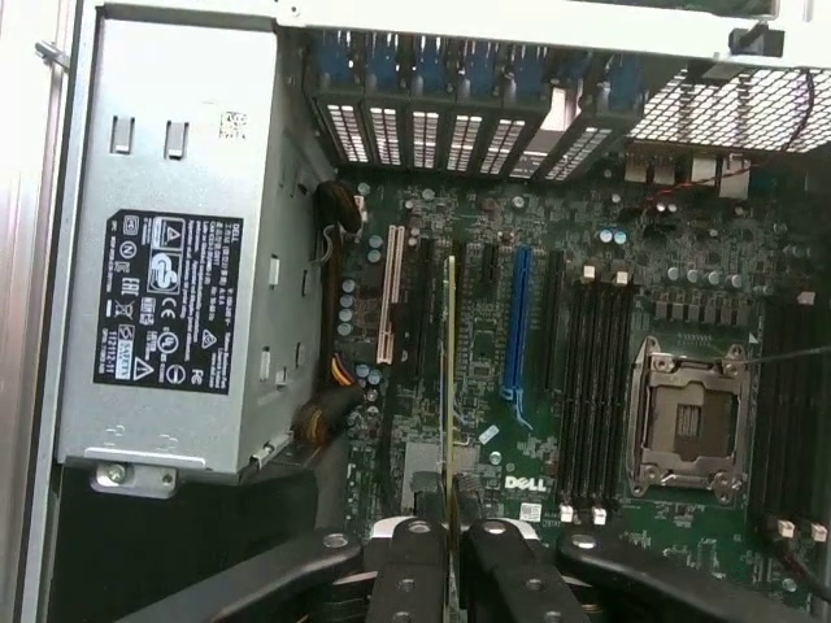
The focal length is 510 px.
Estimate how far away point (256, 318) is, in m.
0.20
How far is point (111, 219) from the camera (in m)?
0.18
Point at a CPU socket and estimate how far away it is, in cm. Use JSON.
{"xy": [688, 403], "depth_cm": 32.4}
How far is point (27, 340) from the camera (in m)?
0.35
